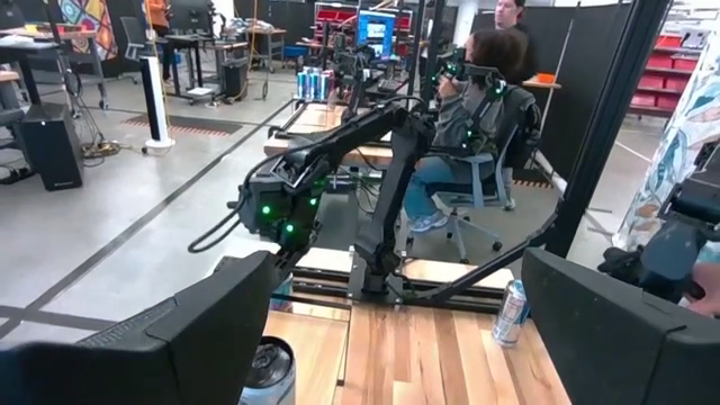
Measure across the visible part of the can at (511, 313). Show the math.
True size ≈ 5.0 cm
Endpoints: (500, 309), (525, 318)
Apparent size = √((525 - 500)² + (318 - 309)²) = 27 px
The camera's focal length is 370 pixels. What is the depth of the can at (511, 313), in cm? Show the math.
Depth = focal length · true size / apparent size = 370 · 5.0 / 27 = 68.5 cm
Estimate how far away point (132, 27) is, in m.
4.302
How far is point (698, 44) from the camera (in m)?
4.251
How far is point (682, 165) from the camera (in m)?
2.261
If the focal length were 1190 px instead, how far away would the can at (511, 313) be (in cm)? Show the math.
Depth = focal length · true size / apparent size = 1190 · 5.0 / 27 = 220.4 cm
